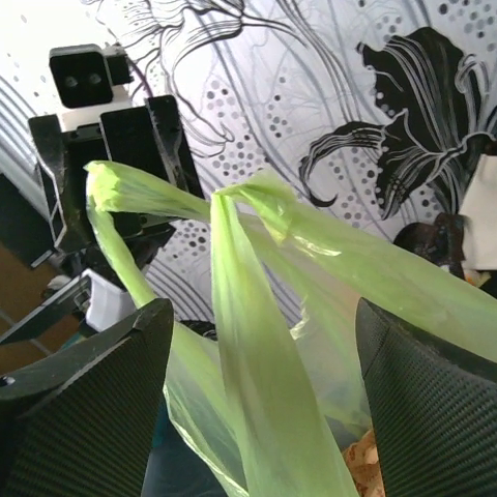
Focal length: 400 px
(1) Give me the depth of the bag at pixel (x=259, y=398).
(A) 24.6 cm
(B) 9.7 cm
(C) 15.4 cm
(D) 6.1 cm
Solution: C
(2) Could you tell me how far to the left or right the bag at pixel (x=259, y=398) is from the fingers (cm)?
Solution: 0.1 cm to the left.
